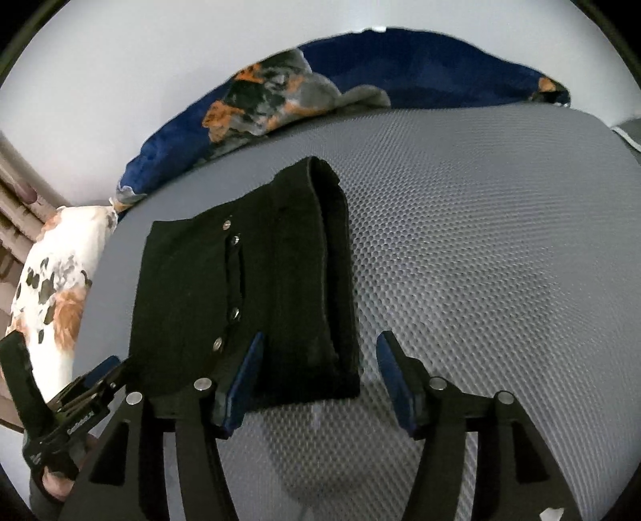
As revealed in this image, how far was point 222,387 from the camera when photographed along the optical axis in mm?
76

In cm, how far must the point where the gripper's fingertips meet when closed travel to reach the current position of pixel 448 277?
10.6

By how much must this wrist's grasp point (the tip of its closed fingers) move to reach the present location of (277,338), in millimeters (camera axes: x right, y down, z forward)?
(-26, 4, 11)

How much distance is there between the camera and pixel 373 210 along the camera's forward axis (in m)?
0.218

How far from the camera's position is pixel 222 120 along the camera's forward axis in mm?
316

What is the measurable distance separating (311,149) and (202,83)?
289 millimetres

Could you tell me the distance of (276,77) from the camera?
0.269 meters

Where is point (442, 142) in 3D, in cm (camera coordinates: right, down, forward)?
(13.9, -14.5, 22.9)

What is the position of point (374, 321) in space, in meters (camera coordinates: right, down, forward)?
(0.039, 0.037, 0.171)

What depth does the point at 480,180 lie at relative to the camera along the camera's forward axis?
191 millimetres

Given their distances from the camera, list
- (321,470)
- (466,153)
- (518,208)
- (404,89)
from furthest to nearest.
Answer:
(404,89) → (466,153) → (518,208) → (321,470)

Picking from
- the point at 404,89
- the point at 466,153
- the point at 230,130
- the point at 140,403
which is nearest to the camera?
the point at 140,403

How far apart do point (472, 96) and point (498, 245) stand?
0.797ft

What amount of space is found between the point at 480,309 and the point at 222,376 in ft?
0.538

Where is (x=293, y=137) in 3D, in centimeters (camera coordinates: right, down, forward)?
(-4.0, -19.5, 32.7)

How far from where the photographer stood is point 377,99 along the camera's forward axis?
27.4cm

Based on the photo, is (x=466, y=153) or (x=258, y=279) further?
(x=466, y=153)

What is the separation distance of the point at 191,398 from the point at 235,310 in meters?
0.101

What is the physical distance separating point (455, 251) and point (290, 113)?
287 mm

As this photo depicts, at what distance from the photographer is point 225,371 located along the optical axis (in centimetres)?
8.5

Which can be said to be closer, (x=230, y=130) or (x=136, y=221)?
(x=230, y=130)

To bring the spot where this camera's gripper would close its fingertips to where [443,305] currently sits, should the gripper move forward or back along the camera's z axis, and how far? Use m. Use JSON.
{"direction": "forward", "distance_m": 0.029}

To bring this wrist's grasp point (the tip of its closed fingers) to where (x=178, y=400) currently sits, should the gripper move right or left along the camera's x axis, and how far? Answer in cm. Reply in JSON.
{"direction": "left", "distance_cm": 5.0}

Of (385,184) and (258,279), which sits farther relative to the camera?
(385,184)

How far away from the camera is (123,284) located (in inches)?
12.97

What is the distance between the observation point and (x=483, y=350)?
0.133 meters

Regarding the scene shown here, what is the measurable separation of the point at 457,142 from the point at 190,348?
33.4cm
